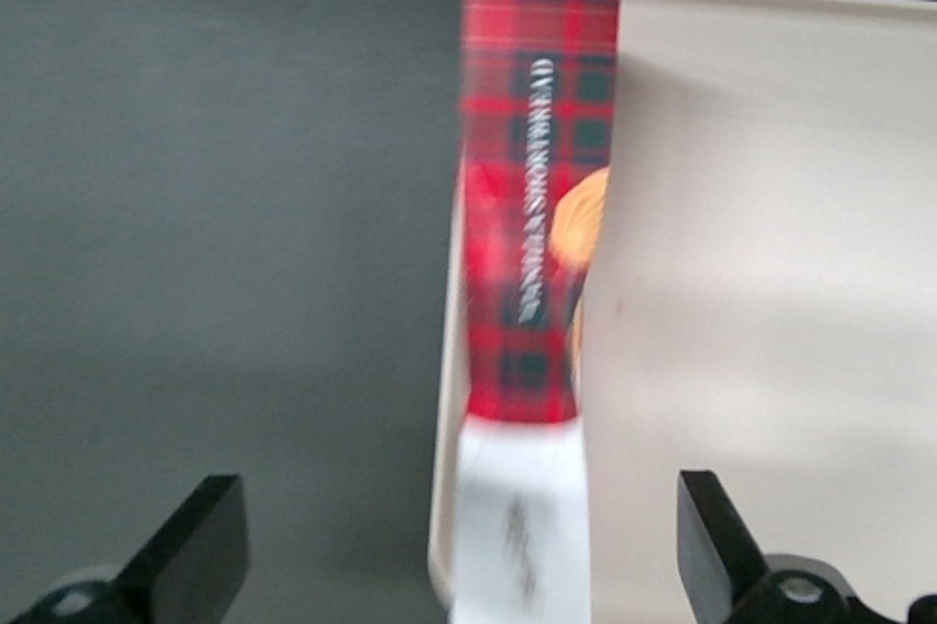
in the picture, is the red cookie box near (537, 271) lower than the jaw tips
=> no
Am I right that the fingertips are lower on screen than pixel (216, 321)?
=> yes
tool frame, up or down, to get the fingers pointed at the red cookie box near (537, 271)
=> up
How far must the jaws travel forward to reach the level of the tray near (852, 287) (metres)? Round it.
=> roughly 0.14 m
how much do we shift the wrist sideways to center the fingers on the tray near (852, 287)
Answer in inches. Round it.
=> 6 in to the right
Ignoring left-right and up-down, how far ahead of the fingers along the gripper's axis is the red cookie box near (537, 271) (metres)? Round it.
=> roughly 0.03 m
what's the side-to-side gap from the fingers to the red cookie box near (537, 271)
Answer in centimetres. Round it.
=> 2 cm to the right
